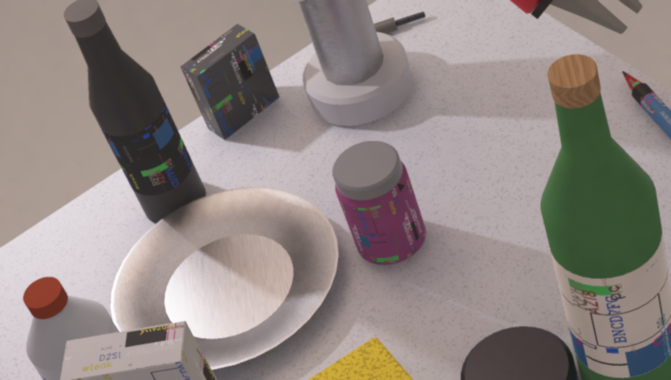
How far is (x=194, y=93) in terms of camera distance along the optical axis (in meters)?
1.37

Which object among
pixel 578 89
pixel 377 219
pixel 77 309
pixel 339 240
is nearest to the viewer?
pixel 578 89

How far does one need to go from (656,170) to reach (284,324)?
1.101 ft

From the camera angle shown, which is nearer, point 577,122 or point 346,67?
point 577,122

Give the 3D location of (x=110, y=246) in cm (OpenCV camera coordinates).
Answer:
(-20.5, 5.2, 133.2)

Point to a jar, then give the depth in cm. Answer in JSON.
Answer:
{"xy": [378, 203], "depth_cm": 116.9}

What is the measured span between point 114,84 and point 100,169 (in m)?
1.27

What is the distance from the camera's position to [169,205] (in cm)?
131.3

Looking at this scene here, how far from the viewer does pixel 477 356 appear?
3.582 ft

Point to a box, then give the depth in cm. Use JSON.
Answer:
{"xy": [230, 81], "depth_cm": 136.4}

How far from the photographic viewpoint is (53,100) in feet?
8.69

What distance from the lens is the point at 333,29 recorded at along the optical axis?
4.261ft

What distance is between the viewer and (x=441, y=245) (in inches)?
48.28

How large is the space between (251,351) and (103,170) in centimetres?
134.9

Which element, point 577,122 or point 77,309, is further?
point 77,309

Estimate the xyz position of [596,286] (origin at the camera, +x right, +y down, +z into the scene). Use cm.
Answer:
(17.3, 6.4, 97.0)

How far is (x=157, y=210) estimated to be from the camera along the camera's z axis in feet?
4.33

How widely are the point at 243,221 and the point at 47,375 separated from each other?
266mm

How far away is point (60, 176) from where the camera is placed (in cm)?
249.6
